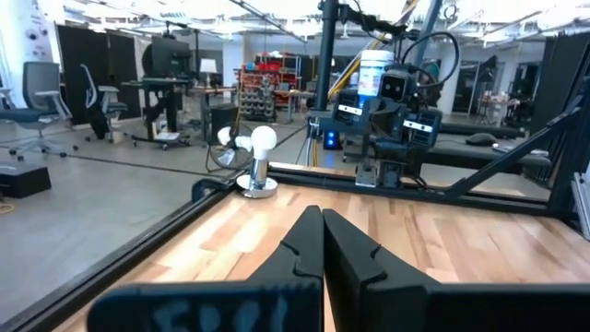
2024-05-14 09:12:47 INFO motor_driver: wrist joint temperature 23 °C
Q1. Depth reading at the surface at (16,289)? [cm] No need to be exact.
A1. 147cm

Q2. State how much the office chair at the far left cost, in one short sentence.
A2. I can't tell the chair's price from a photo.

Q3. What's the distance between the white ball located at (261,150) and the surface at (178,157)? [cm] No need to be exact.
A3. 342cm

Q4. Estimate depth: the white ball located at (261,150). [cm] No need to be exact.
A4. 67cm

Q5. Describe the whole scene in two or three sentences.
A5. A pale wooden tabletop with a dark frame fills the foreground, with black gripper fingers reaching in from the bottom edge. Dark robotic equipment with cables stands at the far side of the table, near a white object with rounded ends on a round base. Behind it is a large open workspace with office chairs, desks, a lamp and red shelving.

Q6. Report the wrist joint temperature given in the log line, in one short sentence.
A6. The log gives the wrist joint temperature as 23 °C.

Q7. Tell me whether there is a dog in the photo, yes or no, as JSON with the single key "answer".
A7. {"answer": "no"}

